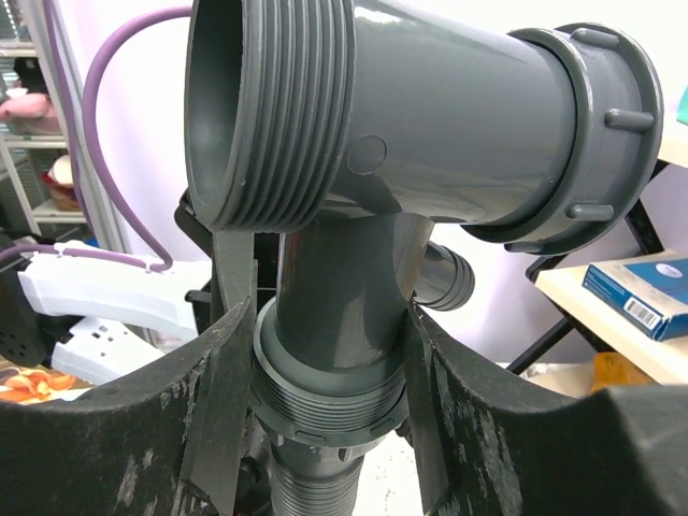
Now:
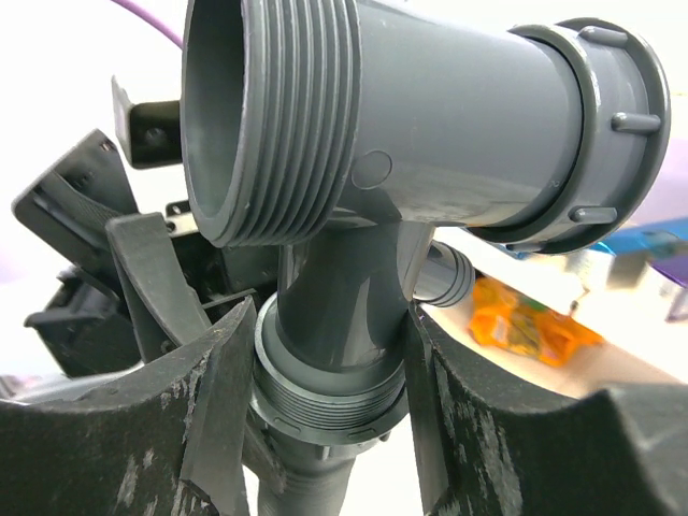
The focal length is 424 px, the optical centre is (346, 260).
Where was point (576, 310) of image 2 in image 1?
out of view
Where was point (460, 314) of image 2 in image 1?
[576, 385]
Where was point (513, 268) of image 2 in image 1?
[645, 347]
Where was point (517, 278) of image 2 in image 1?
[648, 360]
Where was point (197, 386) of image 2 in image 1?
on the gripper
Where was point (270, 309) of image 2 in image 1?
moved
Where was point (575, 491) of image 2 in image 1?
on the gripper
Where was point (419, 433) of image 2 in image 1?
on the gripper
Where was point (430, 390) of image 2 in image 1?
on the gripper
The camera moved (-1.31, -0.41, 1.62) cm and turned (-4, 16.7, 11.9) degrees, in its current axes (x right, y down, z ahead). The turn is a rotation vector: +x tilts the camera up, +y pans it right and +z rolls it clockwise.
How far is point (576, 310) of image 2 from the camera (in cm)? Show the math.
In image 1: out of view, so can't triangulate
Depth ≈ 44.2 cm
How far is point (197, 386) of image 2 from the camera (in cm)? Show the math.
In image 1: it moves with the camera, so can't triangulate
Depth ≈ 8.8 cm
